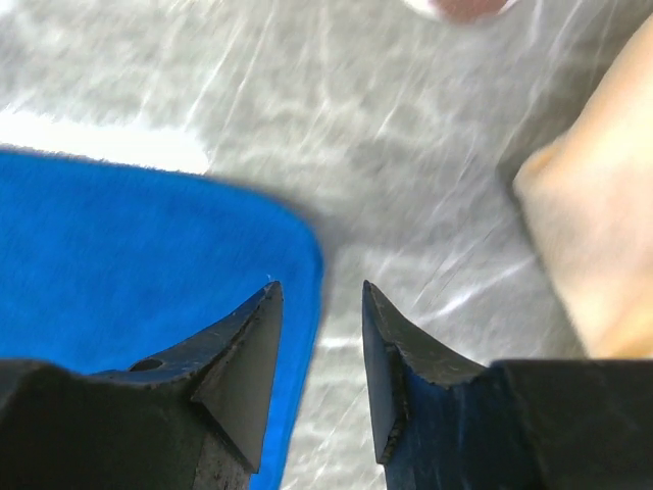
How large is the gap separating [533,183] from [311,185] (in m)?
0.085

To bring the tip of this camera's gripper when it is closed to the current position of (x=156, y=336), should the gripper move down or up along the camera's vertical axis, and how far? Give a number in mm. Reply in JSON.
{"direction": "down", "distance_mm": 30}

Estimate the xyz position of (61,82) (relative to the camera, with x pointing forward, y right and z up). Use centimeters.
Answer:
(14.8, -10.2, 6.0)

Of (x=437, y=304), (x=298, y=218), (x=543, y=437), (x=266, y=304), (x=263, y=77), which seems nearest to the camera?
(x=543, y=437)

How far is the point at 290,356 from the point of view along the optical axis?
0.705 ft

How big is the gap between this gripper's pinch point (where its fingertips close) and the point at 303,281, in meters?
0.043

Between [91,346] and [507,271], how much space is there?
21.7 centimetres

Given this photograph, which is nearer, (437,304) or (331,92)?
(331,92)

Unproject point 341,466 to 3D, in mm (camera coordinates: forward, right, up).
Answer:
(263, 4, -148)

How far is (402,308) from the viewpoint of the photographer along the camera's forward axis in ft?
0.651

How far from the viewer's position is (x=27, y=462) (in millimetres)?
34

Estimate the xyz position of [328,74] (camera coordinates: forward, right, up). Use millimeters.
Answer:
(146, -2, 62)

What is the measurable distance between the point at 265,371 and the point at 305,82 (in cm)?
10.2

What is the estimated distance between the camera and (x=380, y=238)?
17.9 centimetres

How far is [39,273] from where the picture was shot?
0.190 metres

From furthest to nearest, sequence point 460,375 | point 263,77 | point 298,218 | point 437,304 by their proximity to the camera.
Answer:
point 437,304 > point 298,218 > point 263,77 > point 460,375

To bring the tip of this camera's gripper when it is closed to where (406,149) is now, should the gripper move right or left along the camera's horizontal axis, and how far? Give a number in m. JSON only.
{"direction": "right", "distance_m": 0.034}

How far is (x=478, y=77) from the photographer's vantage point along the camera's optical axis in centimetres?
14.6

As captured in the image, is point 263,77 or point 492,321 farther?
point 492,321

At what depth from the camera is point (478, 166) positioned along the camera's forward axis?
163 mm

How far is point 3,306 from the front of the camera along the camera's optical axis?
200 mm

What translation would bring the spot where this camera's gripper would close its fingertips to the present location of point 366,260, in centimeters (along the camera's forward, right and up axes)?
(3.6, 2.0, 1.0)

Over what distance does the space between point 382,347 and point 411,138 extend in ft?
0.317

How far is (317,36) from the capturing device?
0.140 metres

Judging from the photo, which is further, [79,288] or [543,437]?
[79,288]

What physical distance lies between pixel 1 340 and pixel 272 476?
0.587ft

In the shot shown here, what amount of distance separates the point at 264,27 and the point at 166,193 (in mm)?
78
